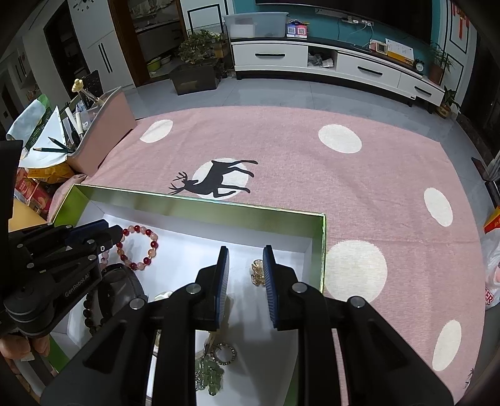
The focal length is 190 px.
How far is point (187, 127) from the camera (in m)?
0.313
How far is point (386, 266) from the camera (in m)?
0.153
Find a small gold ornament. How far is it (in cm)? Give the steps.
Pixel: (256, 271)
Edges: (255, 259), (258, 286)
Size in the image = sqrt((258 - 255)^2 + (286 - 259)^2) = 27 px
Actual size ≈ 2.5 cm
Depth = focal length * actual size / size in the image = 190 * 2.5 / 27 = 17.6 cm
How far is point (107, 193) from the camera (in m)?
0.160
